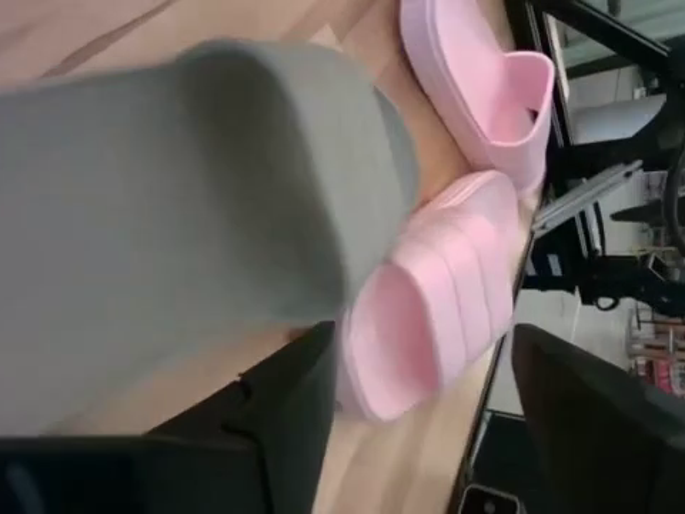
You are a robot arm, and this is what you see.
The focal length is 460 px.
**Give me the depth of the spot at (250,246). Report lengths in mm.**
roughly 203 millimeters

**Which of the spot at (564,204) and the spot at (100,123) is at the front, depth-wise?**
the spot at (100,123)

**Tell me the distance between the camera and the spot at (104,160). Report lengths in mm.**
roughly 162 millimeters

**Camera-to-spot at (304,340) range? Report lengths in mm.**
roughly 95 millimeters

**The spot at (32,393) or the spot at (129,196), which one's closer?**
the spot at (32,393)

